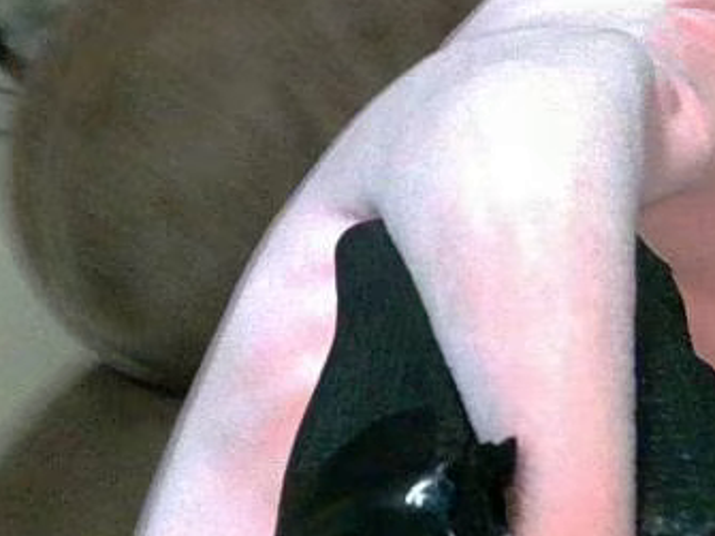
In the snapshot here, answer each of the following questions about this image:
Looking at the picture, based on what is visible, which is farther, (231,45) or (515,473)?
(231,45)

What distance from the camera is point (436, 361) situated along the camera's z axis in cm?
6.3

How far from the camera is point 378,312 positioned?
68mm

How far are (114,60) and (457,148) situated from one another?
0.449m

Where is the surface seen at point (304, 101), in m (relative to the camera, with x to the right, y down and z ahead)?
(-0.030, -0.095, 0.492)

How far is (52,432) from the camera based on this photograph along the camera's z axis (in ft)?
1.971

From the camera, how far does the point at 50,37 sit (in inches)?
19.82

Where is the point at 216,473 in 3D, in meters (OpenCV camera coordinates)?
(-0.018, 0.026, 0.119)

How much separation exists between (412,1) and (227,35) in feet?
0.343

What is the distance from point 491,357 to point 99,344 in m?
0.532

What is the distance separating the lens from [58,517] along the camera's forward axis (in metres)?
0.546

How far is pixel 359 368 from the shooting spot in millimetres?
65

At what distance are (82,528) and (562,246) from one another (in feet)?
1.727

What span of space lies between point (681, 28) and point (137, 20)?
0.384 meters

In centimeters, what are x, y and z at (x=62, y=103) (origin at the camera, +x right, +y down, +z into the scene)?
(-16.2, -9.2, 48.9)

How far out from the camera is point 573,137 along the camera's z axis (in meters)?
0.065

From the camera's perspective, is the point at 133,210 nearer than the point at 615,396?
No

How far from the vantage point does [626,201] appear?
65 millimetres

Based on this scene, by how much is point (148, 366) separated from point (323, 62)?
0.225m

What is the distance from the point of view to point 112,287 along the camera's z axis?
0.530m
